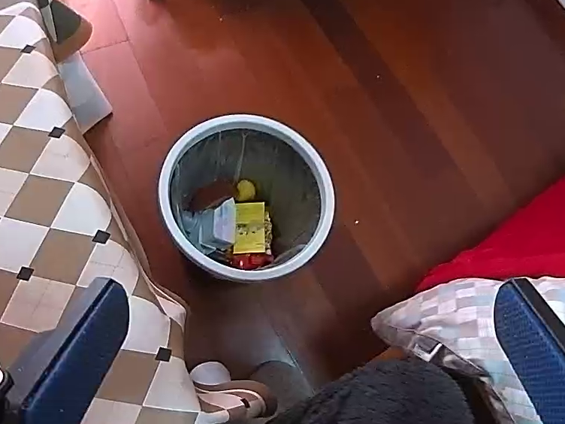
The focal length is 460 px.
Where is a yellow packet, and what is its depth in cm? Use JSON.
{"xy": [249, 214], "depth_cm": 81.5}
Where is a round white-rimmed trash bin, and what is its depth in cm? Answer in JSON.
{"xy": [231, 146], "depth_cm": 73.7}
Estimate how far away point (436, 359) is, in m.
0.52
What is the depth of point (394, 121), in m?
1.16
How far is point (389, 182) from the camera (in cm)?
106.6
